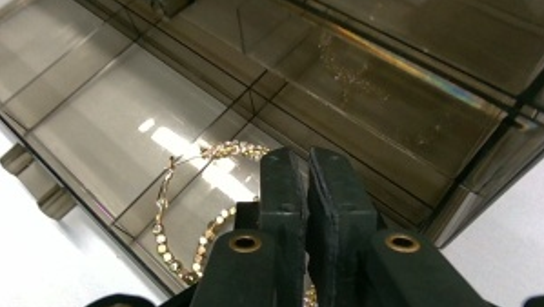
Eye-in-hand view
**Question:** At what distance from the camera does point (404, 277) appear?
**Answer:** 6.0 centimeters

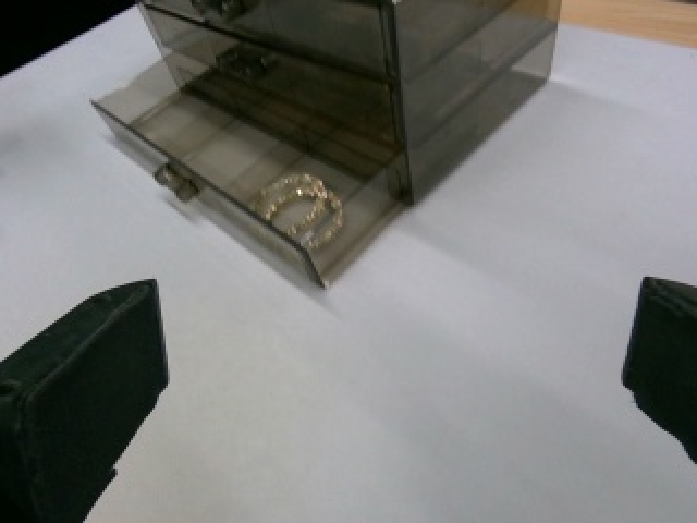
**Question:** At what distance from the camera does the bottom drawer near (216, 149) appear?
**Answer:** 30.9 centimeters

